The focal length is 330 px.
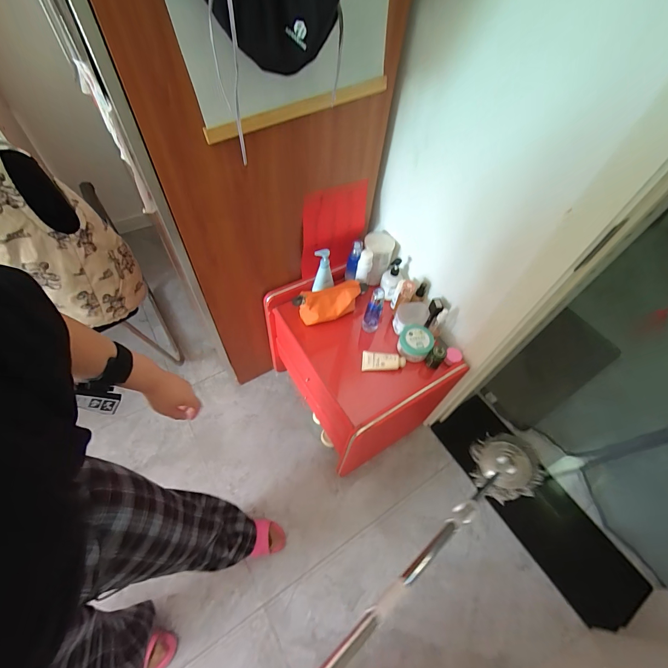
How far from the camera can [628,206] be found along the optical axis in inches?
20.08

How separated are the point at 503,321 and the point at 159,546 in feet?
2.763

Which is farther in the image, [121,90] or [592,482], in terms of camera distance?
[592,482]

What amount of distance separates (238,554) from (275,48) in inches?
48.46

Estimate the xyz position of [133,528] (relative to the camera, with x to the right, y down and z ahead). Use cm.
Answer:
(-29.6, 28.7, 48.6)

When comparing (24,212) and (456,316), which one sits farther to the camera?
(456,316)

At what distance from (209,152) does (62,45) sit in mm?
389

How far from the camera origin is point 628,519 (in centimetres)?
120.4

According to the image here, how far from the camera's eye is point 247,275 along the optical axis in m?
0.933

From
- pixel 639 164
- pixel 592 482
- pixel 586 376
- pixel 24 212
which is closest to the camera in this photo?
pixel 639 164

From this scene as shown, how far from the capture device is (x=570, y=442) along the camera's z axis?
1272 mm

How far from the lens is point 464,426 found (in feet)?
4.644

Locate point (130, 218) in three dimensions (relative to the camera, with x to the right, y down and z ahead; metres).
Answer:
(-1.059, -0.600, 1.714)

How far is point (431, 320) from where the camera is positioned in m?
0.956

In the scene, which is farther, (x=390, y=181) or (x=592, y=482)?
(x=592, y=482)

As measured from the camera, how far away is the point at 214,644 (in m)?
0.925

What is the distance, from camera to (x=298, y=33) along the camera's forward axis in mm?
479

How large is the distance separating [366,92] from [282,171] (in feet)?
0.755

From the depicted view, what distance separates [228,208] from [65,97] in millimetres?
970

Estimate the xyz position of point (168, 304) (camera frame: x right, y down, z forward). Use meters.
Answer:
(-0.797, -0.144, 1.583)

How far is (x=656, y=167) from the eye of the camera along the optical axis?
1.508 feet

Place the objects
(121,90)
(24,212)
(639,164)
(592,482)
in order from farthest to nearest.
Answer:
1. (592,482)
2. (24,212)
3. (121,90)
4. (639,164)

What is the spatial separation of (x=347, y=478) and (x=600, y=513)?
0.920m
